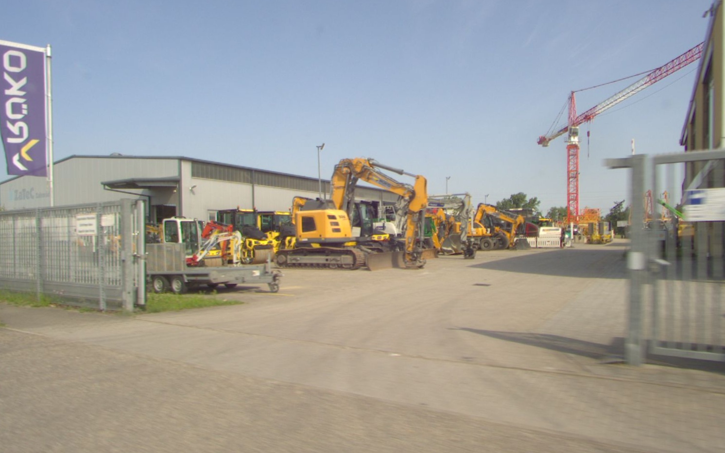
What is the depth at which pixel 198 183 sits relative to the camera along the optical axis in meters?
42.0

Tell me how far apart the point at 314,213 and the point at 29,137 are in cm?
1117

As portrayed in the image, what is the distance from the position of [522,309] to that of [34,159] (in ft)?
39.1

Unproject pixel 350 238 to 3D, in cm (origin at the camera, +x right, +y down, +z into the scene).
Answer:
(-54, 51, 2099)

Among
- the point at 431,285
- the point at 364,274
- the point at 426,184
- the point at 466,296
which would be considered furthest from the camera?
the point at 426,184

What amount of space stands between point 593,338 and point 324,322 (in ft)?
13.6

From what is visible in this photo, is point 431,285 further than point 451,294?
Yes

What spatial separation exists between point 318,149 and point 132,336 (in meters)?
30.2

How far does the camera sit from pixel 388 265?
20.7m

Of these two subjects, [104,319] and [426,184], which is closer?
[104,319]

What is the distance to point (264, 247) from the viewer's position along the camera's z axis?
1047 inches

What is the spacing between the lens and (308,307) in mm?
9800

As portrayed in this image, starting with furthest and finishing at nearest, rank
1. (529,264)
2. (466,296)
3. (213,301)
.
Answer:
1. (529,264)
2. (466,296)
3. (213,301)

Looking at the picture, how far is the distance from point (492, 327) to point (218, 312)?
5117 mm

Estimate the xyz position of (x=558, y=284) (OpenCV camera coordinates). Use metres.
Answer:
(5.77, 1.66, 13.97)

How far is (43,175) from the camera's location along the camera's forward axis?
11940 mm

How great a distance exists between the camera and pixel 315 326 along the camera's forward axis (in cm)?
773

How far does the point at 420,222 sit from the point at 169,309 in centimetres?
1235

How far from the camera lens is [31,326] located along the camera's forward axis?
8.01 meters

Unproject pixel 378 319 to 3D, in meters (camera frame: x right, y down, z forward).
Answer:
(0.28, 1.59, 8.42)

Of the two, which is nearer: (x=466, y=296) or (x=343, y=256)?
(x=466, y=296)

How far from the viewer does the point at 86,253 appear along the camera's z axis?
1009cm

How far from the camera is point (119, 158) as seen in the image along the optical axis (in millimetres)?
45146
